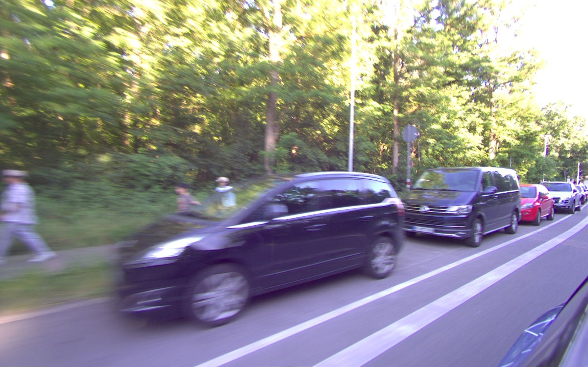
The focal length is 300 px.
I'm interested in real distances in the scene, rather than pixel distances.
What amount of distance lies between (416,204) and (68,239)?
8210 millimetres

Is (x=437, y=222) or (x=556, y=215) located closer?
(x=437, y=222)

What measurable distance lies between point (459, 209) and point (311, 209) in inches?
190

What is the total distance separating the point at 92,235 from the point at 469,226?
28.6 feet

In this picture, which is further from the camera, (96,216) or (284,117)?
(284,117)

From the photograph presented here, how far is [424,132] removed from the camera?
20150 mm

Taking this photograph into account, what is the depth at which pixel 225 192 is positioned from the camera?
4.83 meters

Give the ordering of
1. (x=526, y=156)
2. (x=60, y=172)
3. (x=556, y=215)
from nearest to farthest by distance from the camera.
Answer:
(x=60, y=172) → (x=556, y=215) → (x=526, y=156)

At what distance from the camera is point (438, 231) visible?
712 cm

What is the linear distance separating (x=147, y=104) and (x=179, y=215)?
8.22 m

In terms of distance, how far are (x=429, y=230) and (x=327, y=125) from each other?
29.9 ft

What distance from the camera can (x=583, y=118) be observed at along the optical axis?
201 ft

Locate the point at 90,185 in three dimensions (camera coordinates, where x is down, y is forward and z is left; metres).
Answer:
(0.15, 8.48, 5.57)

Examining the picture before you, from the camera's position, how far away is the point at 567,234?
8773 mm

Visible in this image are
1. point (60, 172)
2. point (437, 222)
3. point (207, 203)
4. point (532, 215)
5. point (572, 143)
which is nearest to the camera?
point (207, 203)

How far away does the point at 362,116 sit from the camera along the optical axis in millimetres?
14997

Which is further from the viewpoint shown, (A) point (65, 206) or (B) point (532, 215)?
(B) point (532, 215)

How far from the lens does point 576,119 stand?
62.5m

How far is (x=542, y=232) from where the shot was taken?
9125mm

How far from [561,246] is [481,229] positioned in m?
1.80

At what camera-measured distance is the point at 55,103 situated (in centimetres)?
828

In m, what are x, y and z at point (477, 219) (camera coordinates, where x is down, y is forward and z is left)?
(0.89, 7.15, -4.42)

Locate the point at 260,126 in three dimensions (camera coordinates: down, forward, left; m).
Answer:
(-2.43, 14.36, 1.38)
